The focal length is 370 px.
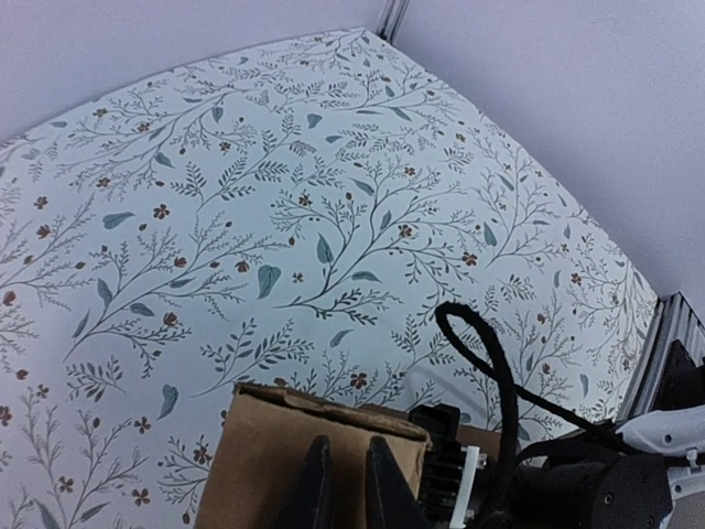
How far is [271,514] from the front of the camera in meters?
0.086

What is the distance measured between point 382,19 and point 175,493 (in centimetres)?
79.4

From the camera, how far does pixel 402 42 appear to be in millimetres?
670

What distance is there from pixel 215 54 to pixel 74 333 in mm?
435

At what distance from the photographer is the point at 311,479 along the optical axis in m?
0.070

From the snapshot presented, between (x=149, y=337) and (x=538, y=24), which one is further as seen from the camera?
(x=538, y=24)

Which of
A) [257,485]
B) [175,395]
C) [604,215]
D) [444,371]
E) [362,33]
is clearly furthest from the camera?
[362,33]

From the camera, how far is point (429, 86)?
0.556m

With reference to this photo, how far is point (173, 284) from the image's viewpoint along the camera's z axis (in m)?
0.294

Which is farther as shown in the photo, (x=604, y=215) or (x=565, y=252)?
(x=604, y=215)

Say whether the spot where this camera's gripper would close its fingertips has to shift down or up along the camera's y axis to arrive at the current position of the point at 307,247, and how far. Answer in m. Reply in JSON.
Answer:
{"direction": "up", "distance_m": 0.063}

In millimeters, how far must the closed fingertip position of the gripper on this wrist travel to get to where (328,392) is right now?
195

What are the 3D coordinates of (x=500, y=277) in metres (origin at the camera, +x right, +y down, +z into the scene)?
(0.163, 0.020, 0.382)

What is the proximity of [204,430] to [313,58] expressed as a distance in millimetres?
519

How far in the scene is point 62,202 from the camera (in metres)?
0.302

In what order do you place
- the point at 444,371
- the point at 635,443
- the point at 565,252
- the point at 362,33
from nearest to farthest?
the point at 635,443, the point at 444,371, the point at 565,252, the point at 362,33

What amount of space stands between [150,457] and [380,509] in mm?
239

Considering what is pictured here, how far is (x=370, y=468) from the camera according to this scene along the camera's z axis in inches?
3.09

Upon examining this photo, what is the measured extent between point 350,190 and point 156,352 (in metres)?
0.249

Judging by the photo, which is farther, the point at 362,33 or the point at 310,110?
the point at 362,33

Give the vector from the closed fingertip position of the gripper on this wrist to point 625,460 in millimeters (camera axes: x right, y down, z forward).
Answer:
(137, 48, 41)

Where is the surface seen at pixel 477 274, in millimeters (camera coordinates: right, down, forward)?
(134, 17, 376)

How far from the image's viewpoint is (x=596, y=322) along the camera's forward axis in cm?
38.6

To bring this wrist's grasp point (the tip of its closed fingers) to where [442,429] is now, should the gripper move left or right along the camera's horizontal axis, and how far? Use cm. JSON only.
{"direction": "right", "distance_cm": 5.5}

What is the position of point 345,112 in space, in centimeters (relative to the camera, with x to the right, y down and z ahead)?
(-0.5, -18.9, 46.3)

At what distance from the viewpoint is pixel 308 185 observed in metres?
0.384

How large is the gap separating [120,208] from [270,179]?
0.156 m
